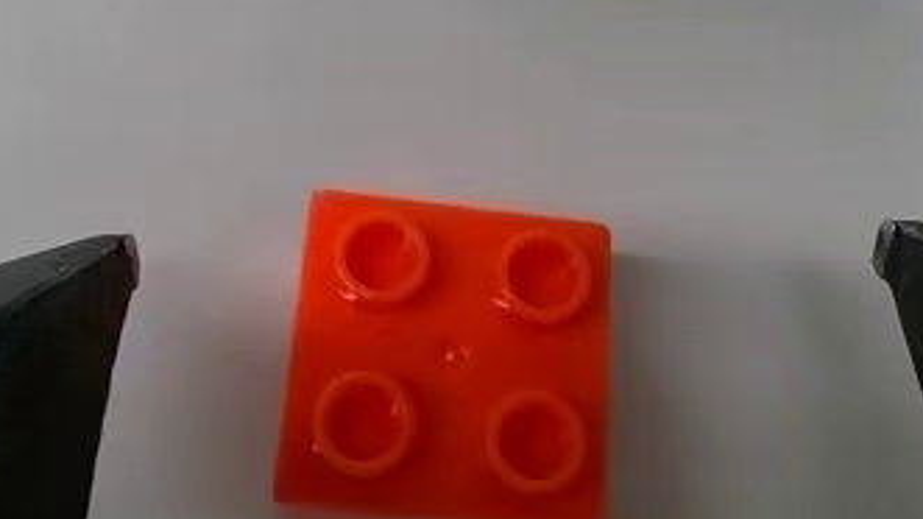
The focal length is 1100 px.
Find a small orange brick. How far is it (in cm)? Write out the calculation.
Location: (447, 366)
Edge pixels: (290, 348), (609, 383)
Apparent size = sqrt((609 - 290)**2 + (383 - 348)**2) = 321 px
True size ~ 2.9 cm
Distance from the camera = focal length * true size / apparent size = 1100 * 2.9 / 321 = 9.9 cm
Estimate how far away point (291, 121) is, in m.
0.126
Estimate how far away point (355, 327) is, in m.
0.098
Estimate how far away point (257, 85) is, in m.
0.128
